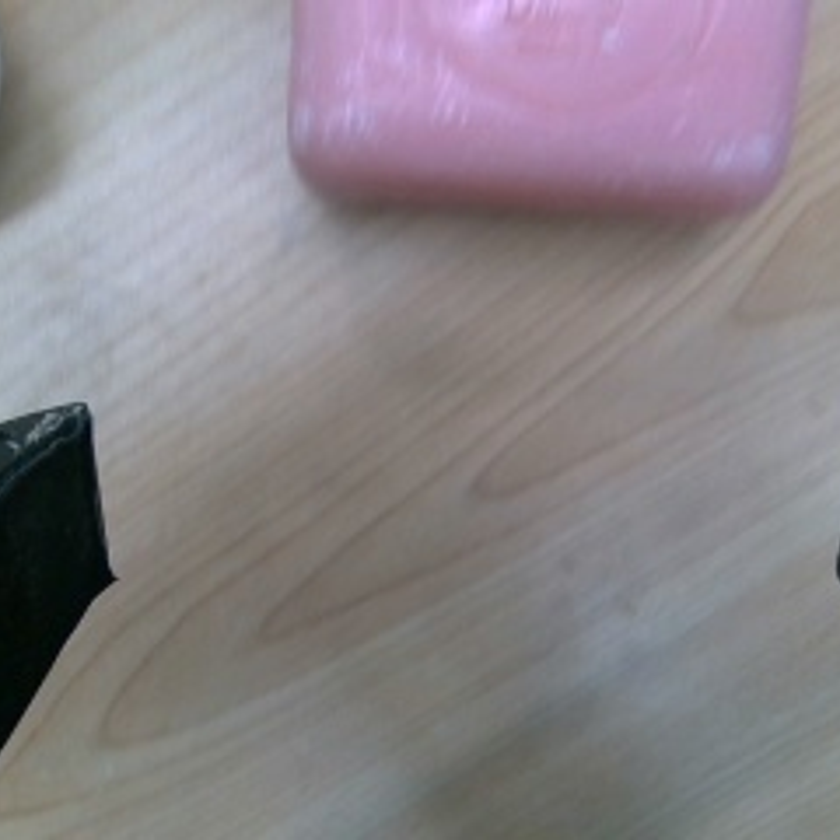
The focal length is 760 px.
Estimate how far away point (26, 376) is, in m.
0.142
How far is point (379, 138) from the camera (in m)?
0.112
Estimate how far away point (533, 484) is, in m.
0.145
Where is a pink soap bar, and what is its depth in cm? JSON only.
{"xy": [509, 103], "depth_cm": 11.0}
